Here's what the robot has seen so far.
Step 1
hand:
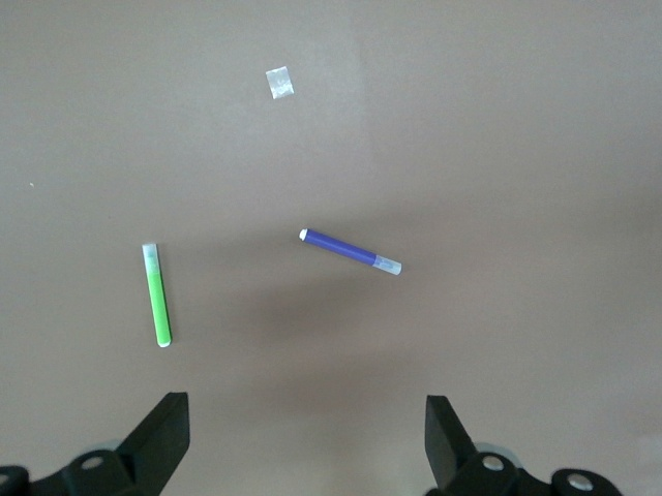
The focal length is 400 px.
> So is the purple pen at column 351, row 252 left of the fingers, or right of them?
right
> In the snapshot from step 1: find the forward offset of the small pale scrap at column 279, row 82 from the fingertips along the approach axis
29.3 centimeters
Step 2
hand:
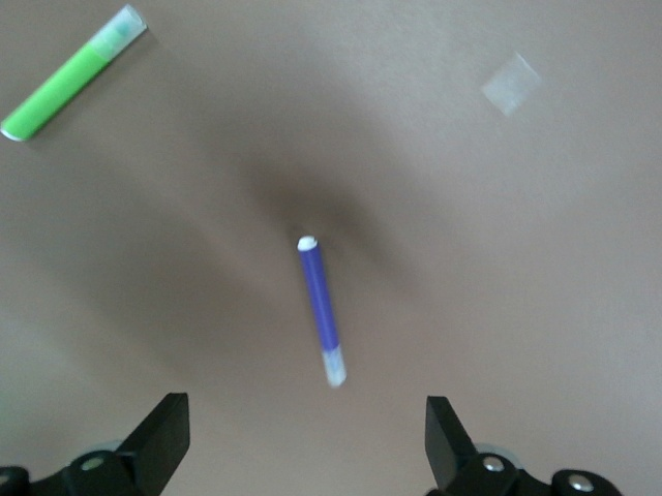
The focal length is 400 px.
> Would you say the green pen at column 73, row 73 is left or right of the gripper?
left
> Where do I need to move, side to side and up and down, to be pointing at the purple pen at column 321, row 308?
right: 0.0 centimeters and up: 0.9 centimeters
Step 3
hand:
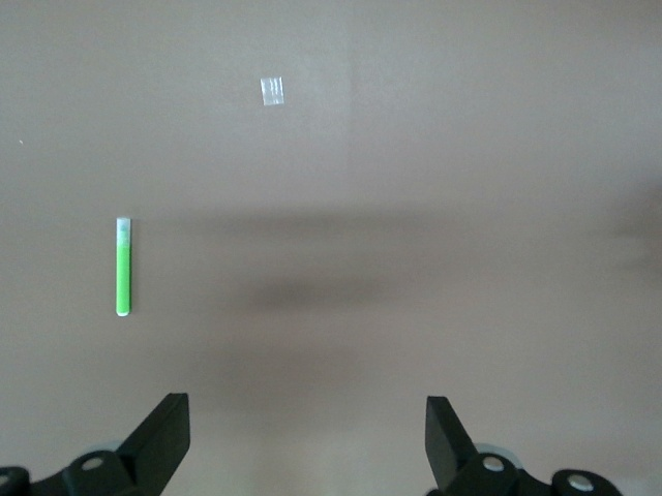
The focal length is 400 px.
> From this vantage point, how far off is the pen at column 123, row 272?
52.1 centimeters
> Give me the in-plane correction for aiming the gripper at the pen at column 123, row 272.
left: 26.6 centimeters and up: 0.5 centimeters
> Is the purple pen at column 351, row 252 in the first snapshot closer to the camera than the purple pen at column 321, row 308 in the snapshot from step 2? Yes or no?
no
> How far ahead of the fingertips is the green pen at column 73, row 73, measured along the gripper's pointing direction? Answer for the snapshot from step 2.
9.6 centimeters
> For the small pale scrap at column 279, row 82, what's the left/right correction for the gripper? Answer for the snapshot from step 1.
left: 5.0 centimeters
